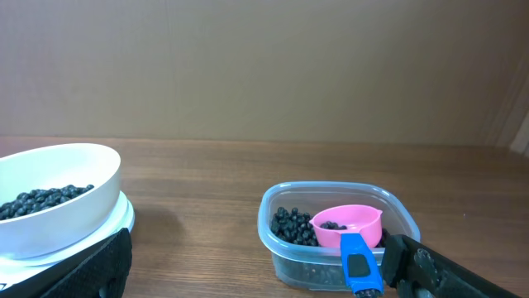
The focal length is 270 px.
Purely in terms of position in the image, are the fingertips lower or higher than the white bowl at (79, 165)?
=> lower
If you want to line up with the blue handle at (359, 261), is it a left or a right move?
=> right
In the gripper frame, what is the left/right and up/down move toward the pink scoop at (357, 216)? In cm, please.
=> right 11.4 centimeters, down 13.7 centimeters
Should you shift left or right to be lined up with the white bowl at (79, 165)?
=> left
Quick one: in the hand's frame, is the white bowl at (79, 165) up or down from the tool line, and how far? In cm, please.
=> down 10.5 centimeters
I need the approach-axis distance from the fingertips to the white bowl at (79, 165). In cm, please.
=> 25.6 centimeters
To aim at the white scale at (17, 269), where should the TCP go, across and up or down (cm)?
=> left 24.8 centimeters, down 15.2 centimeters
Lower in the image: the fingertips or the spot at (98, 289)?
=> the spot at (98, 289)
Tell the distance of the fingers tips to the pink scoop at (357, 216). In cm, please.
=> 25.9 centimeters
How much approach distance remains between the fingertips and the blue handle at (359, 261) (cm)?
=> 7.9 centimeters
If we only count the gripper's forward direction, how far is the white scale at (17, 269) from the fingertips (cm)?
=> 12.1 centimeters
